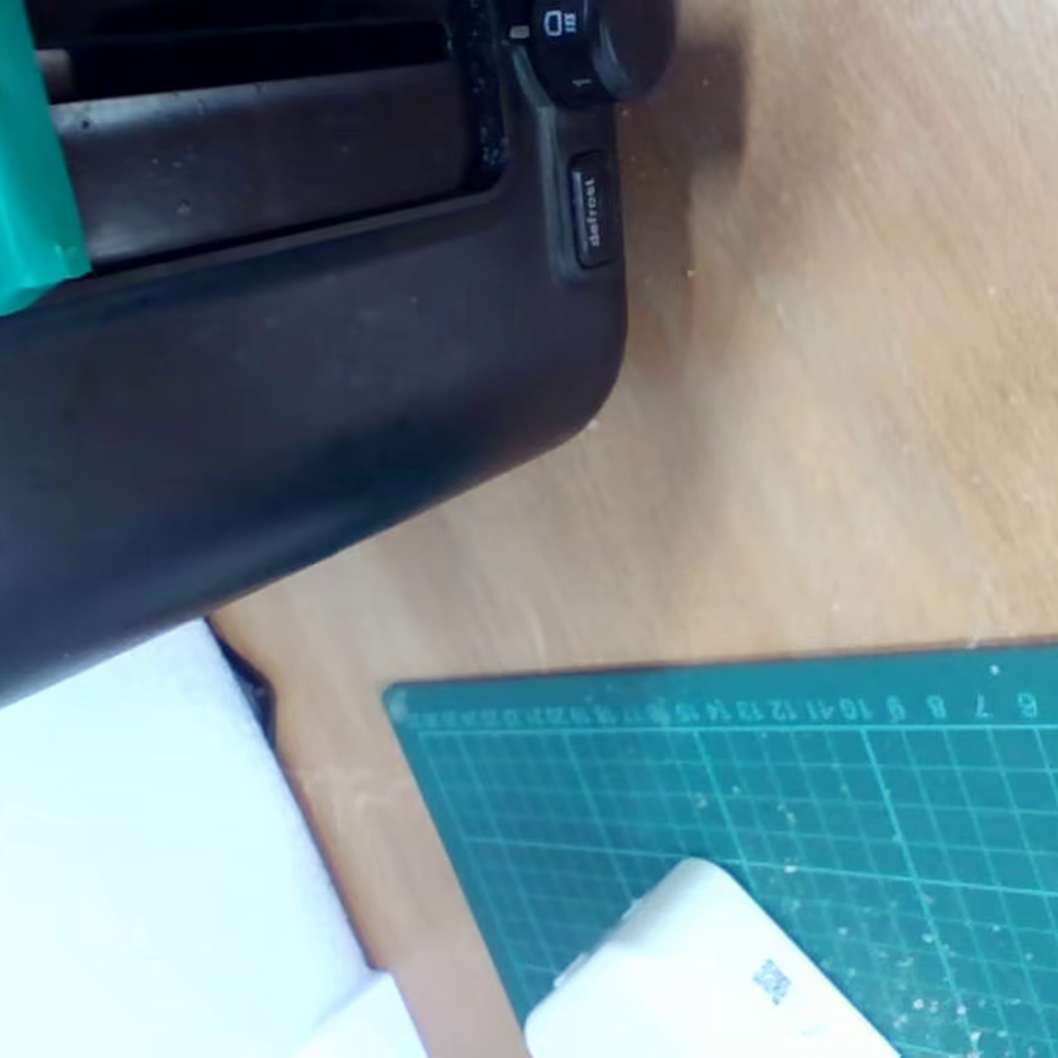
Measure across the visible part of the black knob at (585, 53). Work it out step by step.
Actual span ≈ 3.7 cm
Edges: (532, 53), (670, 53)
Apparent span = 670 - 532 = 138 px
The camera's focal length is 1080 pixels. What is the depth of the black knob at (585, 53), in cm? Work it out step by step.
Depth = focal length · actual span / apparent span = 1080 · 3.7 / 138 = 29.0 cm
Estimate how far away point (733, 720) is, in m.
0.408
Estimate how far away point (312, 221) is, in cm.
23.1
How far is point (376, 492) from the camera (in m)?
0.269
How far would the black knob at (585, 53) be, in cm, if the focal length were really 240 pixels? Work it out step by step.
Depth = focal length · actual span / apparent span = 240 · 3.7 / 138 = 6.4 cm
